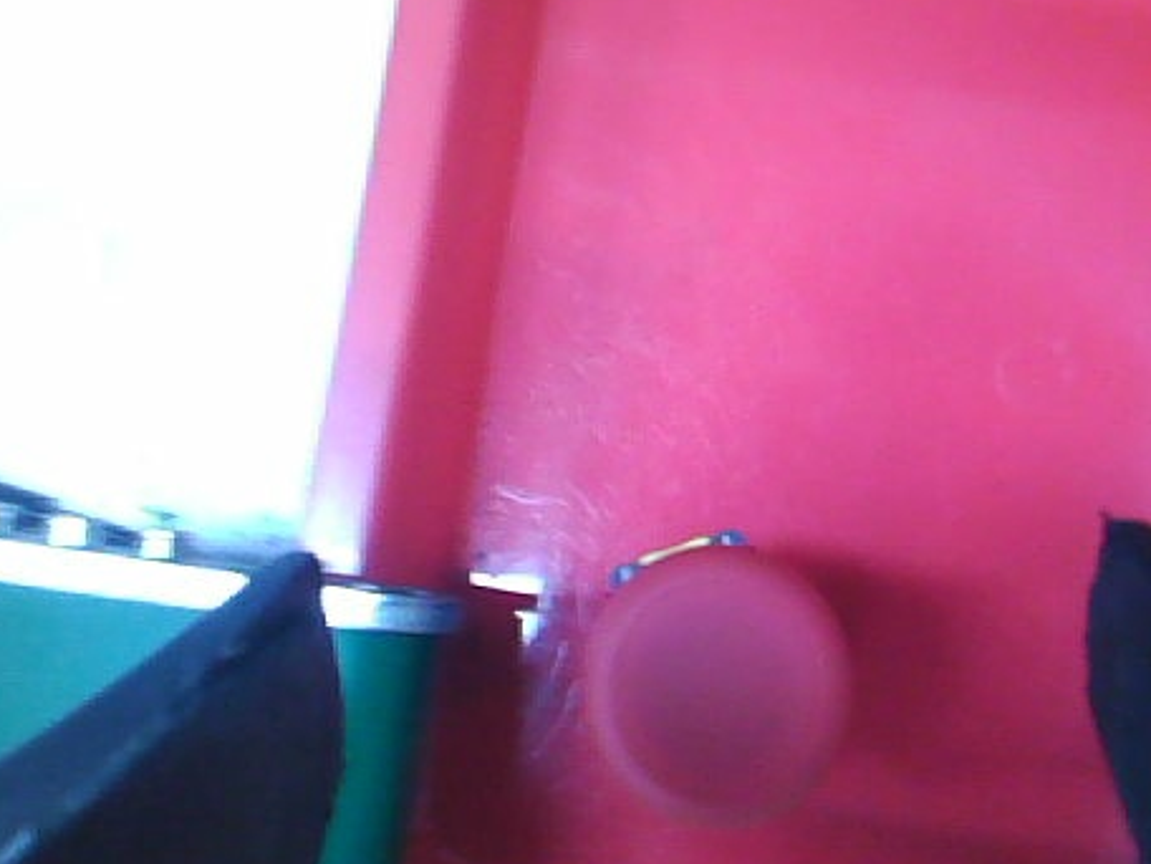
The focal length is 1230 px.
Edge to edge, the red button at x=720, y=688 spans 0.039 metres.
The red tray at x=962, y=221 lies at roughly 0.266 metres from the camera.
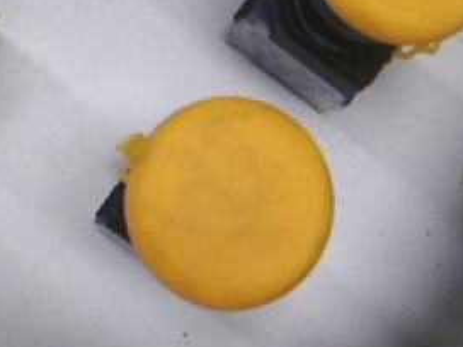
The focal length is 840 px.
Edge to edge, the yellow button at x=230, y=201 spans 0.038 metres.
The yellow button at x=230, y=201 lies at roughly 0.151 metres from the camera.
